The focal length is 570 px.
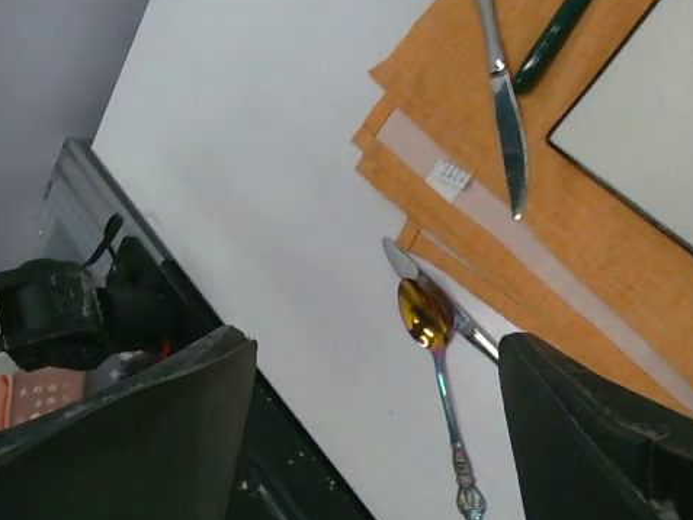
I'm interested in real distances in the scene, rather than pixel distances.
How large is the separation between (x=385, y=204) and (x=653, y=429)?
13.59 inches

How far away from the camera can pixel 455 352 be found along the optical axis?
0.375m

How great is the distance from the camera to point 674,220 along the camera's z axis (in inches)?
10.92

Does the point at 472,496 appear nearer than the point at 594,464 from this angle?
No

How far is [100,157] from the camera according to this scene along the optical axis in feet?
2.210

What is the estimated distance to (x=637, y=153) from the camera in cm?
28.9

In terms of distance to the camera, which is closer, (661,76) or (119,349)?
(661,76)

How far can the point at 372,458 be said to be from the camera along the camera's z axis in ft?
1.361

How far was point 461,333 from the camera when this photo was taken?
0.372 m

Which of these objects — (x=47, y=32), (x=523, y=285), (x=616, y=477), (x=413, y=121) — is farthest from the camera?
(x=47, y=32)

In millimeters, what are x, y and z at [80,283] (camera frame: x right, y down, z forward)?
(-217, 20, 480)

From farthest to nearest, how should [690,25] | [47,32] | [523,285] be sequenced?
1. [47,32]
2. [523,285]
3. [690,25]

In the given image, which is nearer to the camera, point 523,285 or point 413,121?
point 523,285

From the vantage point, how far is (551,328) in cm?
32.8

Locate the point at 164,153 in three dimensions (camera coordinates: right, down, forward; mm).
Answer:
(-184, -109, 593)

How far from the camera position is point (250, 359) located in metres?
0.147

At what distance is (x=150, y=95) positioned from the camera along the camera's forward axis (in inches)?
24.17

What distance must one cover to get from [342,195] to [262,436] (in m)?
0.215

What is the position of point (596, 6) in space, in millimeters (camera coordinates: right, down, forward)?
(142, -144, 315)

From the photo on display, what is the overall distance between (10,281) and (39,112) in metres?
0.307

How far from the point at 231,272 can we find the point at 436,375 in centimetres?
22.5

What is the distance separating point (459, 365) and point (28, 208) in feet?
2.039

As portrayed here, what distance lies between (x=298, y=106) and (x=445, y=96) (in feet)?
0.480
